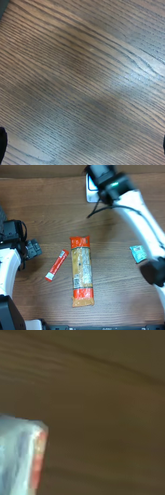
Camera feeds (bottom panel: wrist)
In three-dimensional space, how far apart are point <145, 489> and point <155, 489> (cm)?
roughly 2.1 cm
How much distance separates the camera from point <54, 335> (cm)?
Estimated at 46.2 cm.
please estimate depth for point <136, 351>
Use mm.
Somewhere near 514 mm.
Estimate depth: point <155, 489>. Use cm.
52.4 cm or so.
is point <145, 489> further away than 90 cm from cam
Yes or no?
No
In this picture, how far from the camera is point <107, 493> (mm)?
The camera is 464 mm from point <107, 493>.
